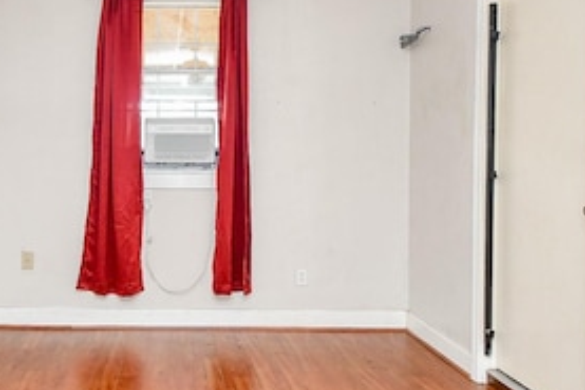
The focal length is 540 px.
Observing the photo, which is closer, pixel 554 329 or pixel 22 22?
pixel 554 329

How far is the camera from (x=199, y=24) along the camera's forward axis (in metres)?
3.61

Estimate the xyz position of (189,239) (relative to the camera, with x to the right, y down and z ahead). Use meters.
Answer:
(-0.73, 0.29, 3.65)

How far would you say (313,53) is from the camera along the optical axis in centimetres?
370

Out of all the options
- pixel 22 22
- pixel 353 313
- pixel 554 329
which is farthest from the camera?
pixel 353 313

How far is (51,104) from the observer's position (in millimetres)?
3382

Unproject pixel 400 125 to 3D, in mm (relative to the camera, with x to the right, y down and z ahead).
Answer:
(681, -493, 3853)

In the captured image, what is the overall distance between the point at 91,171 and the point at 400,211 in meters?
2.10

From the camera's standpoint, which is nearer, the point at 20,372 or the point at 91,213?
the point at 20,372

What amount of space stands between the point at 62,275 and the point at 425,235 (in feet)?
7.84

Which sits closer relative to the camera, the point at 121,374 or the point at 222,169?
the point at 121,374

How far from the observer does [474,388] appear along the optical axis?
3.07 meters

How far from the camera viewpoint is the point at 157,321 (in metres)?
3.63

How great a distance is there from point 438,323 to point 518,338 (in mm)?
658

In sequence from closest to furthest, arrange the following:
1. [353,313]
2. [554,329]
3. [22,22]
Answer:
[554,329] < [22,22] < [353,313]

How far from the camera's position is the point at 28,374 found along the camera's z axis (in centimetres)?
277

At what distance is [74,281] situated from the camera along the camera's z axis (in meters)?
3.52

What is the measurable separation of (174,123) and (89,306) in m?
1.37

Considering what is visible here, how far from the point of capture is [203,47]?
3628 mm

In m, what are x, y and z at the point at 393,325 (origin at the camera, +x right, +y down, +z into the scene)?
(0.62, 0.86, 3.94)

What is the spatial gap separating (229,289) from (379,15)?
211 centimetres

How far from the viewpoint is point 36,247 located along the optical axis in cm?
343

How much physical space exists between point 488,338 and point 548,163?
39.0 inches
